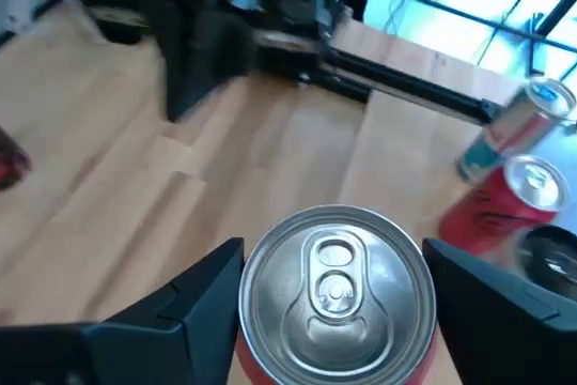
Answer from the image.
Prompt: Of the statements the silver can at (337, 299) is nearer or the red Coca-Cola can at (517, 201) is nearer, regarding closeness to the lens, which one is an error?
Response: the red Coca-Cola can is nearer

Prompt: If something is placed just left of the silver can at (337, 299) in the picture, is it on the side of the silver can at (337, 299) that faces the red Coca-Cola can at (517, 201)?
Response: no

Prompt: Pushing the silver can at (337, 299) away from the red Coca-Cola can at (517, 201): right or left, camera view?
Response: left

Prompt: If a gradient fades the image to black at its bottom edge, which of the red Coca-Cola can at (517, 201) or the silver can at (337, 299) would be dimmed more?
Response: the silver can

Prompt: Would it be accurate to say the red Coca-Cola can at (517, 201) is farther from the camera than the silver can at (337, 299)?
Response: yes

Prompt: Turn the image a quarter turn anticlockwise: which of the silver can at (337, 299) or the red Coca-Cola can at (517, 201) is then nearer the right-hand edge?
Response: the silver can

